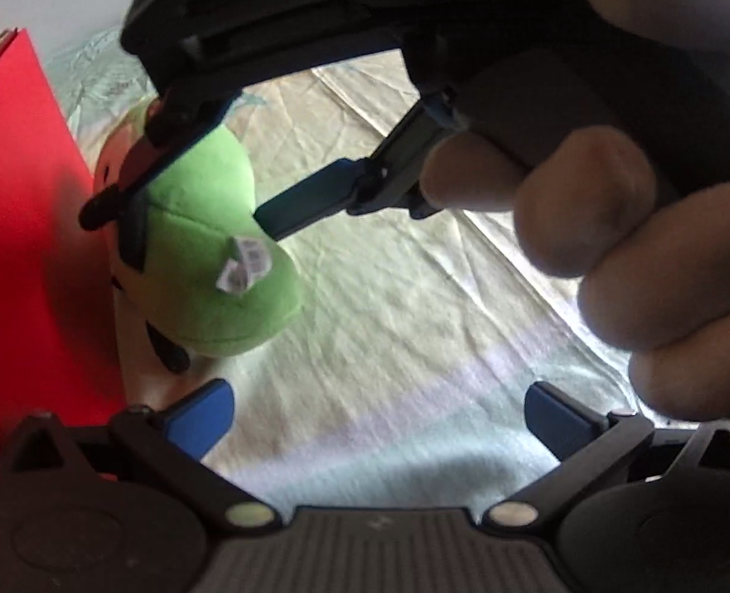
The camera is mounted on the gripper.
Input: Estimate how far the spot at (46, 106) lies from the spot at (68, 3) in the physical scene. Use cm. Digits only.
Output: 44.4
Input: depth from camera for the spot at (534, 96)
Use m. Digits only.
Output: 0.076
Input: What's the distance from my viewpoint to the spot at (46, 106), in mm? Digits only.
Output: 162
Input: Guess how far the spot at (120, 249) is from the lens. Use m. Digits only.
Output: 0.140
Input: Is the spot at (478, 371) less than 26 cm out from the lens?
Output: Yes.
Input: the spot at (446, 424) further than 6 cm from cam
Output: Yes.
